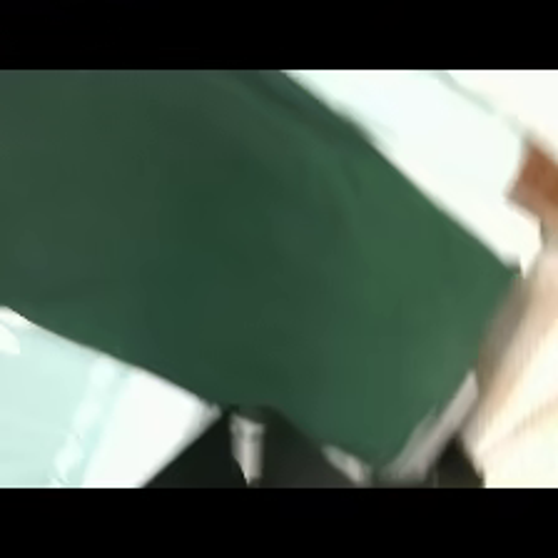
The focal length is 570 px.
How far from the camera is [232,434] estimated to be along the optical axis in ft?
0.55

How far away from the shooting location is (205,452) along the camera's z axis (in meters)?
0.15

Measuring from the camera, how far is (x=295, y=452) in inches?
5.94
